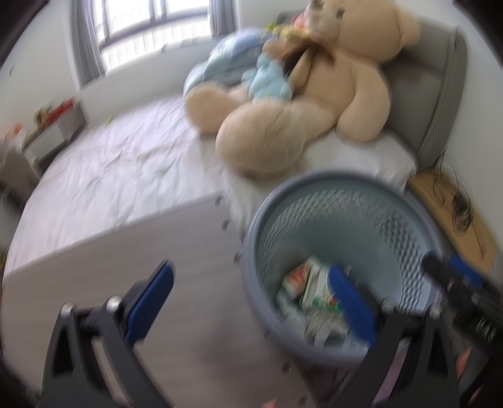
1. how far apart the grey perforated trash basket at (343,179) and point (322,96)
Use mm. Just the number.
509
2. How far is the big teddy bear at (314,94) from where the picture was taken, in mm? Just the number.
603
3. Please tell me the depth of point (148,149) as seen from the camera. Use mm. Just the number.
625
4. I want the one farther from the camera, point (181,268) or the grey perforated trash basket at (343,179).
grey perforated trash basket at (343,179)
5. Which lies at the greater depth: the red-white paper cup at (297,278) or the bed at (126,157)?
bed
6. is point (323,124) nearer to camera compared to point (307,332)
no
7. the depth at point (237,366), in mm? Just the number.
141
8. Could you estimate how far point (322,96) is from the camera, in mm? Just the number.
592
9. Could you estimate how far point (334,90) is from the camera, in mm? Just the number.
560
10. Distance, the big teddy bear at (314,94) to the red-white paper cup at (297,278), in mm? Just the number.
636
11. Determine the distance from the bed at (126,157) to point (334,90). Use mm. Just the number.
822
